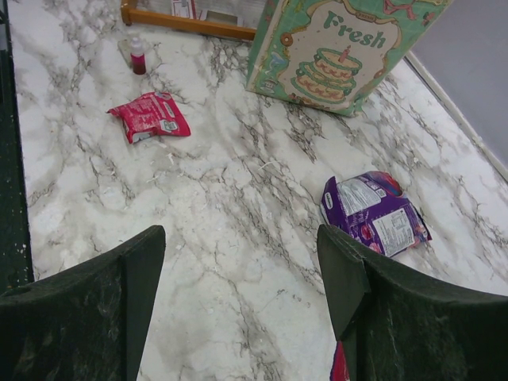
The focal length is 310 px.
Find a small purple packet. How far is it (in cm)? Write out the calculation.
Location: (367, 205)
Endpoints: (347, 180), (396, 253)
Apparent size = √((396 − 347)² + (253 − 180)²) = 88 px
True size ≈ 11.2 cm
Depth = focal length × true size ÷ apparent size = 310 × 11.2 ÷ 88 = 39.5 cm
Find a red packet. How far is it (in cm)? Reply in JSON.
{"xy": [152, 114], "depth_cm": 43.7}
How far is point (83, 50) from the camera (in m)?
0.50
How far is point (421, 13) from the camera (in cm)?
36.2
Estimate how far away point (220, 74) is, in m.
0.53
